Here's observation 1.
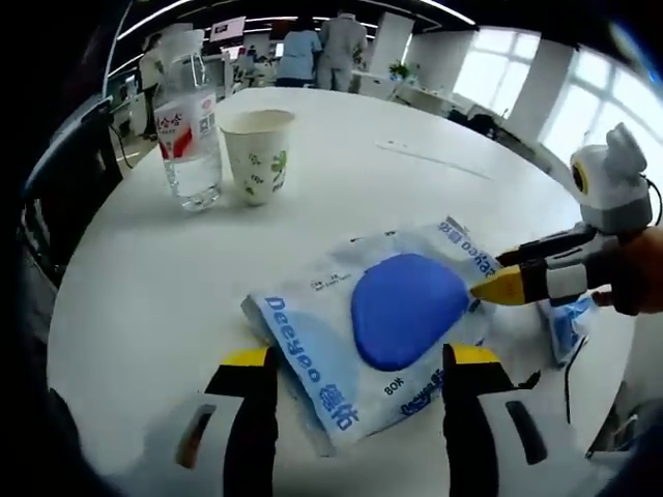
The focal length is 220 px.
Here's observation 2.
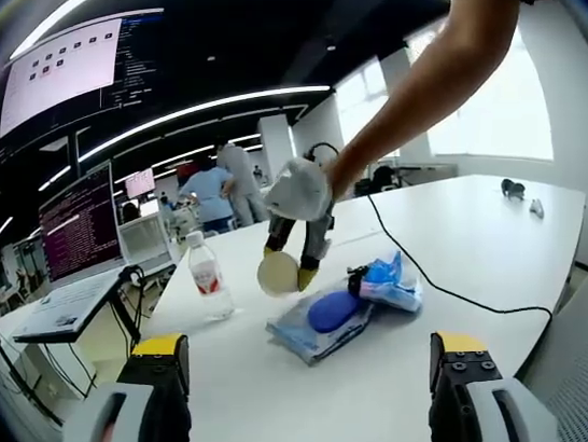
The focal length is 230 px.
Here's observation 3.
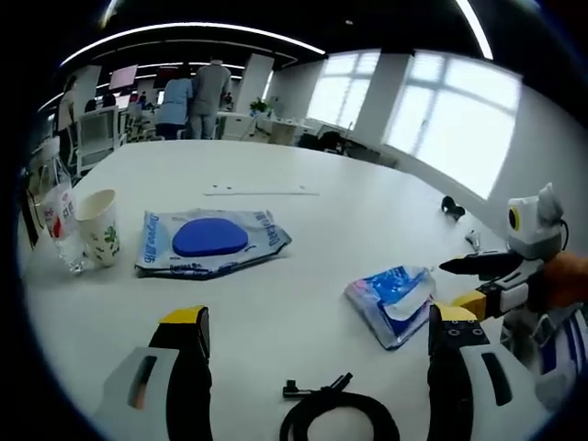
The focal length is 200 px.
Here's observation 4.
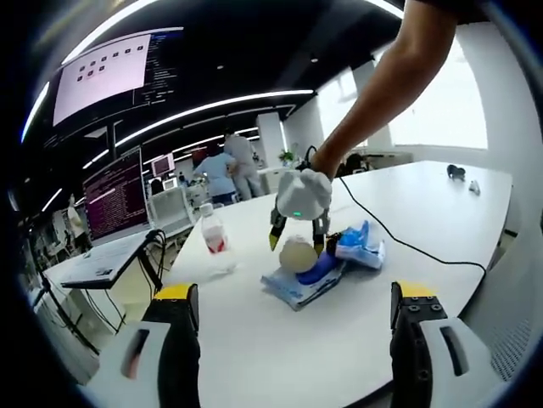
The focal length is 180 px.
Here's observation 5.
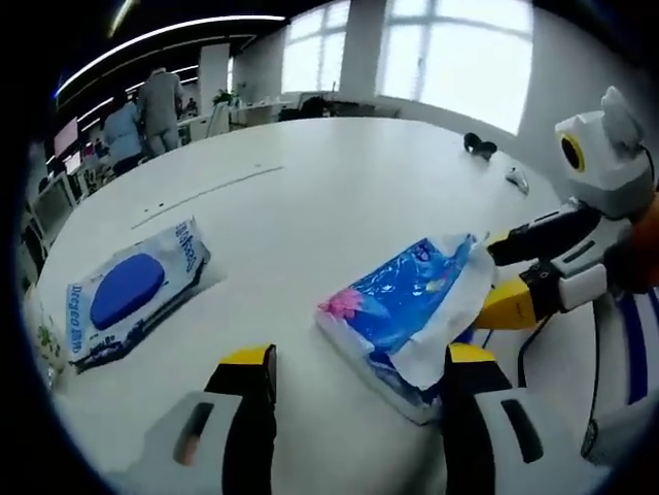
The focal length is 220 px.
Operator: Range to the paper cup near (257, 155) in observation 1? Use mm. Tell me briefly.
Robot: Its depth is about 155 millimeters.
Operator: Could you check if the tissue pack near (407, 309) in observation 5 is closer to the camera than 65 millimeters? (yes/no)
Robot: no
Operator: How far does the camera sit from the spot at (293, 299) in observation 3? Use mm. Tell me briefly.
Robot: 222 millimeters.
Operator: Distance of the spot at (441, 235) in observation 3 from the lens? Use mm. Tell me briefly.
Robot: Looks like 553 millimeters.
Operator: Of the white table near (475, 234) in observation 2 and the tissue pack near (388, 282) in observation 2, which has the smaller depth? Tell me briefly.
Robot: The closer one is the tissue pack.
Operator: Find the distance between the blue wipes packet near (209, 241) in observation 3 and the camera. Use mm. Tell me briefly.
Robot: I'd say 240 millimeters.
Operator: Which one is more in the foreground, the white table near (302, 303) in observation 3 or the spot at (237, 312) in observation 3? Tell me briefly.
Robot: The spot at (237, 312) in observation 3, I think.
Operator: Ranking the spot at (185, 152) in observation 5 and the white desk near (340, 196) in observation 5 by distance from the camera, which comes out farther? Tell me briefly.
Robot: The spot at (185, 152) in observation 5, I'd say.
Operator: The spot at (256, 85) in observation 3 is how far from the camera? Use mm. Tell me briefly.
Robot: Roughly 4242 millimeters.
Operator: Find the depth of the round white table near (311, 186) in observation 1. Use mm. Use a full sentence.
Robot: The camera is 237 millimeters from the round white table near (311, 186) in observation 1.
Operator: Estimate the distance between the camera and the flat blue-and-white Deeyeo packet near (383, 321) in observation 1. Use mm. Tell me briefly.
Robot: Approximately 140 millimeters.
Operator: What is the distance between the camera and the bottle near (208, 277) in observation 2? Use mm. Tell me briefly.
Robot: Looks like 388 millimeters.
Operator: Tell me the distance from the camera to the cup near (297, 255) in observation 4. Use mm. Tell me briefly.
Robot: I'd say 349 millimeters.
